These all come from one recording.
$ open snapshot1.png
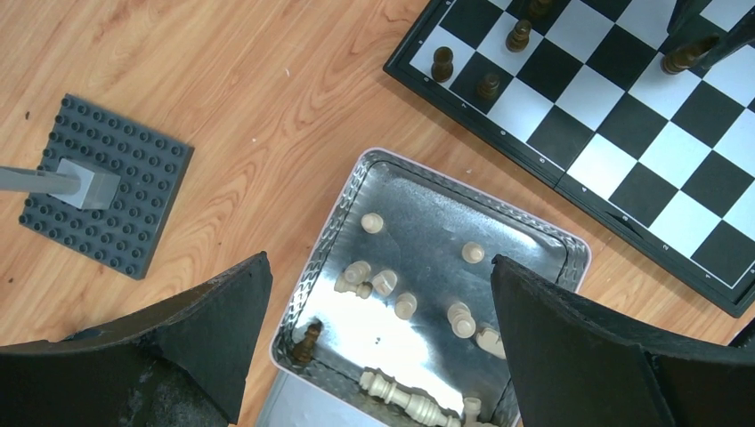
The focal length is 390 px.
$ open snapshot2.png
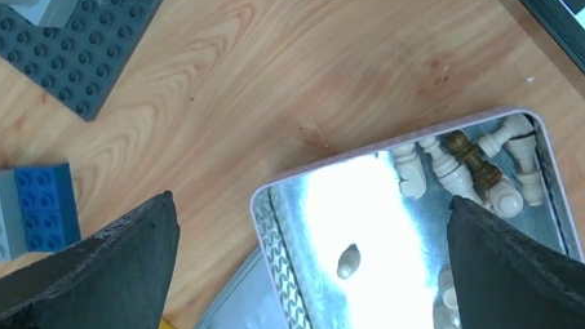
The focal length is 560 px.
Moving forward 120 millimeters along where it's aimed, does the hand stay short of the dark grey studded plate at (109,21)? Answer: Yes
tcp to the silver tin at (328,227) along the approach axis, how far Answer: 110 millimeters
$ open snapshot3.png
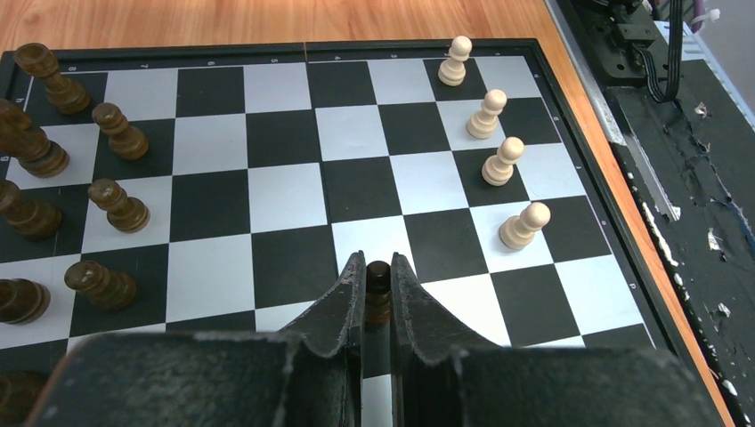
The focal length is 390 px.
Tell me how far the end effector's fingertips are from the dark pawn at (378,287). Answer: 12 millimeters
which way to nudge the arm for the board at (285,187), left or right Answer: Left
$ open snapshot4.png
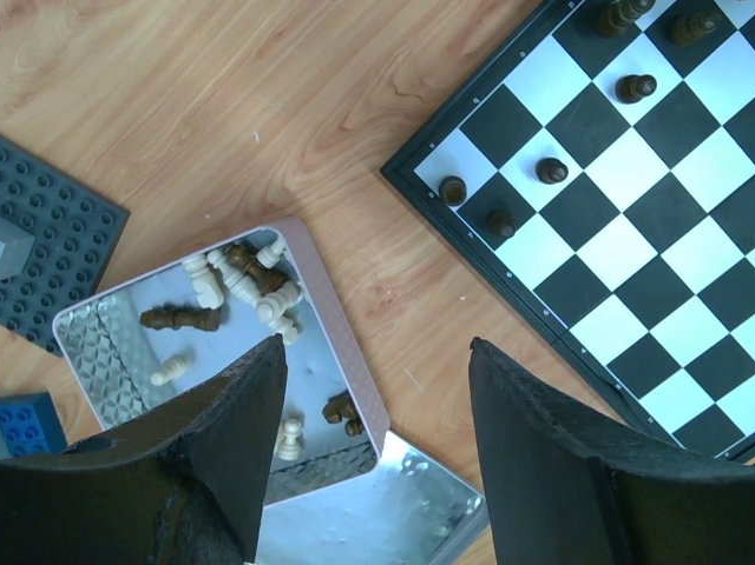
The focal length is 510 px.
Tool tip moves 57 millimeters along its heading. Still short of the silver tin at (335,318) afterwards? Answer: Yes
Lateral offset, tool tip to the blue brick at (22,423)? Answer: 274 millimeters to the left
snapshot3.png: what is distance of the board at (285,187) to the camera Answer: 190 millimeters
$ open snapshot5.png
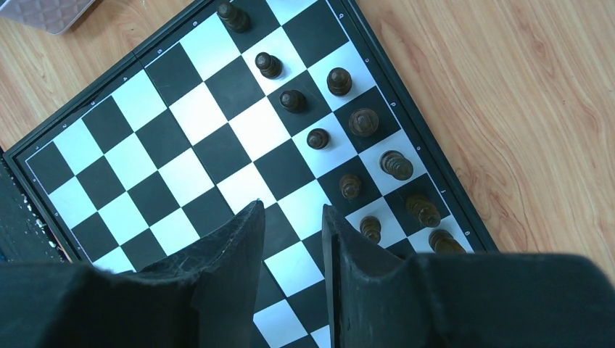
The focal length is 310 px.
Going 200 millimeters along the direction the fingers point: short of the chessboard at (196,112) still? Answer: No
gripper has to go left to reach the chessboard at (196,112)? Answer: Yes
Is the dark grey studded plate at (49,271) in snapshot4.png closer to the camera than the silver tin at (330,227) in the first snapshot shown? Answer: No
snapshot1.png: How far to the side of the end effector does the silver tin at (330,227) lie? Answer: 39 millimeters to the left
